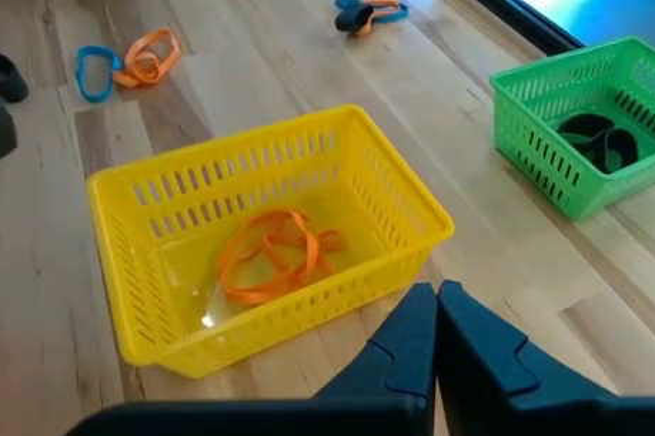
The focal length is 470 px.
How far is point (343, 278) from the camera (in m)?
0.205
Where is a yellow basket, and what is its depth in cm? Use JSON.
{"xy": [316, 164], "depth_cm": 29.1}
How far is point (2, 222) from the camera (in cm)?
27.4
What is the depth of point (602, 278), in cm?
28.6
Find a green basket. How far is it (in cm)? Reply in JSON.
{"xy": [617, 80], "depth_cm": 38.6}
